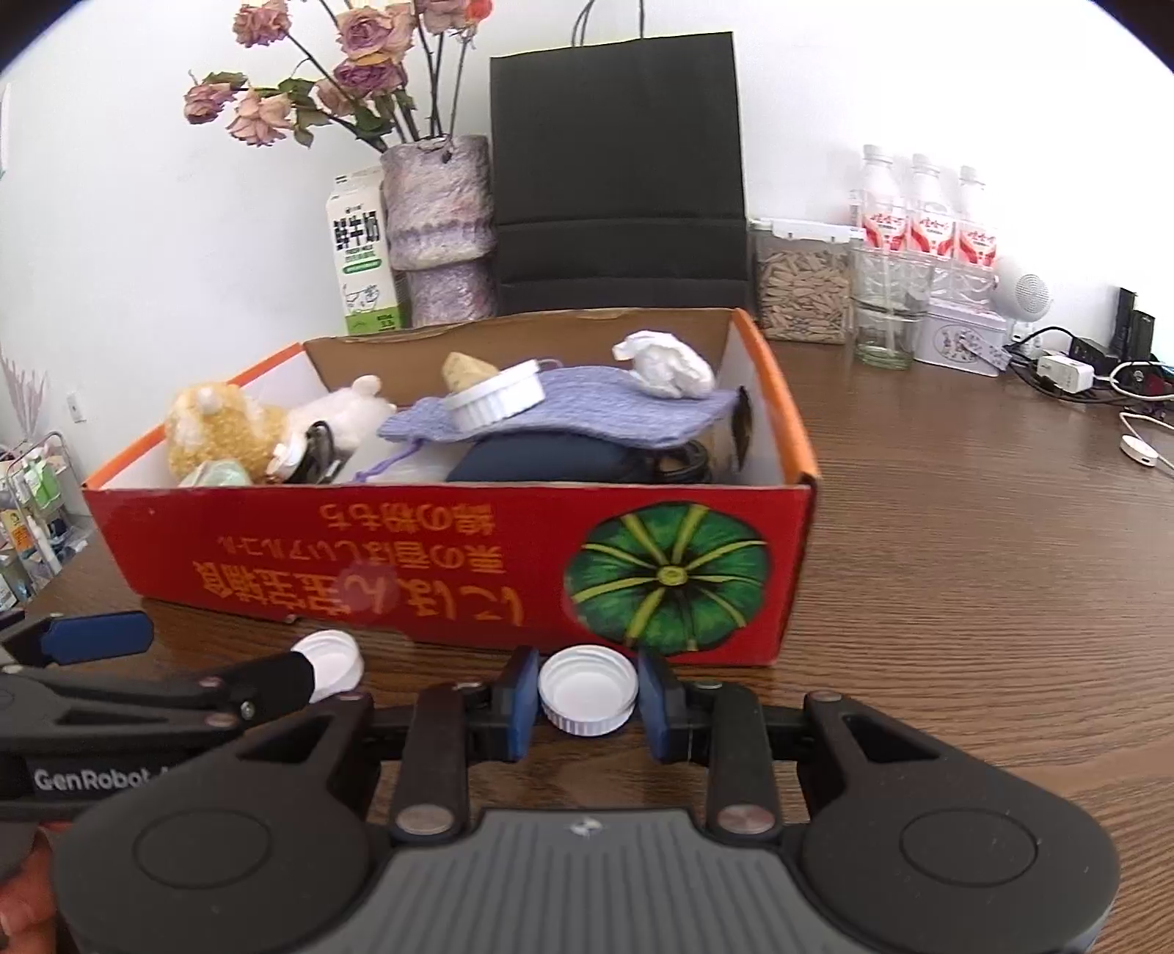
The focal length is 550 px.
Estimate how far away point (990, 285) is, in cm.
45.9
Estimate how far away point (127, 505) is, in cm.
18.0
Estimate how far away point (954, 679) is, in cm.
15.9
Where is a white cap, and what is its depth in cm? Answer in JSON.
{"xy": [587, 690], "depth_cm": 12.4}
